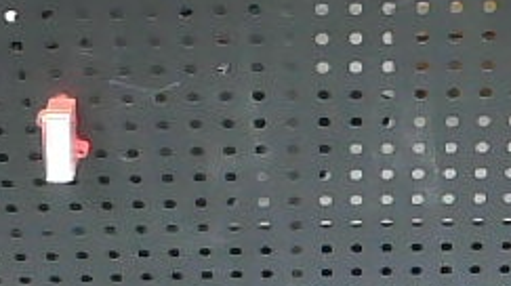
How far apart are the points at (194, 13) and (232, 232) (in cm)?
12.9
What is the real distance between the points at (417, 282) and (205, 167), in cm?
13.4
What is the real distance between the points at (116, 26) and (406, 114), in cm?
14.6
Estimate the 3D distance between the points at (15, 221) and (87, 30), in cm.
12.4
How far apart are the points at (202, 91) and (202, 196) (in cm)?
6.3
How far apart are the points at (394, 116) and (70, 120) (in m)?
0.155
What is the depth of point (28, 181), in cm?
52.0
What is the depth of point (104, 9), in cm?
47.8
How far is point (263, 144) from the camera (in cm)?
51.6
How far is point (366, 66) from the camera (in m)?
0.499
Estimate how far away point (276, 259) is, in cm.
54.8
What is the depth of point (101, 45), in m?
0.486
